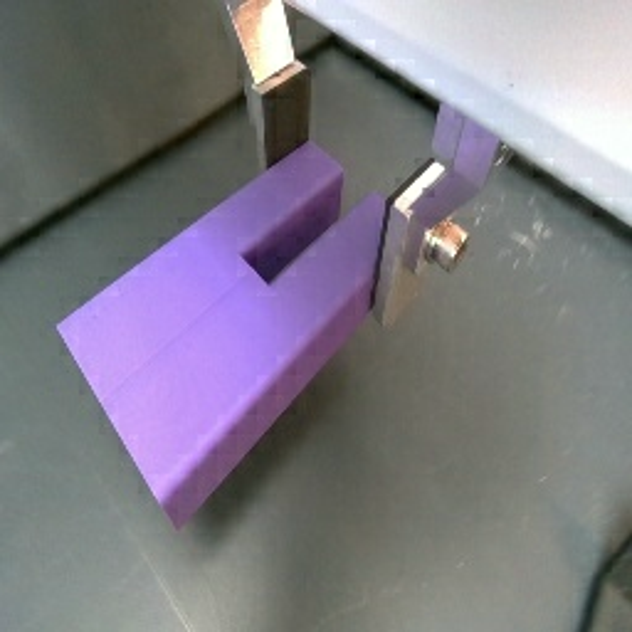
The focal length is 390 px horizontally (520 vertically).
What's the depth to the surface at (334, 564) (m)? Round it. The depth is 0.13 m.
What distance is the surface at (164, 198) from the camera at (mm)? Depth: 209 mm.
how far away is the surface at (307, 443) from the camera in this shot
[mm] Somewhere near 151 mm.
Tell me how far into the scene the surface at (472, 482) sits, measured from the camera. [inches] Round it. I'd estimate 6 in.
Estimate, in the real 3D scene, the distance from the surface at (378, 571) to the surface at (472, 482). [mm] It's about 46 mm.
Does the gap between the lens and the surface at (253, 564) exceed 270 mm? Nope.
